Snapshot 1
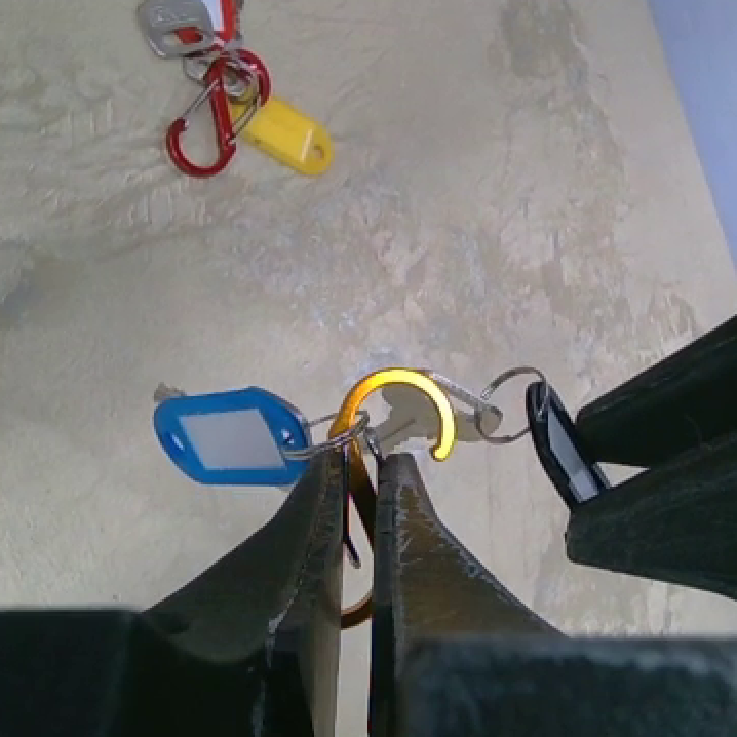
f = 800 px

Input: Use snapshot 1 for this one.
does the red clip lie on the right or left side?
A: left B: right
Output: A: left
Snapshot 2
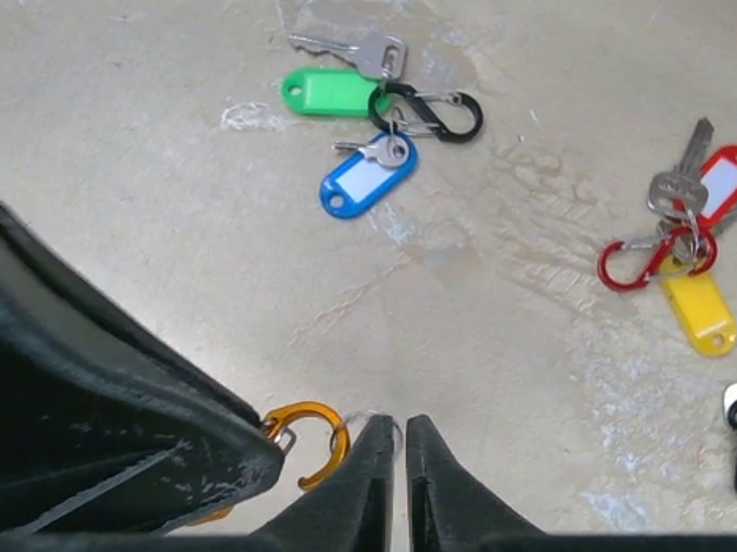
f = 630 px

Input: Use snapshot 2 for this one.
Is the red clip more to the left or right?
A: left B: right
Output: B: right
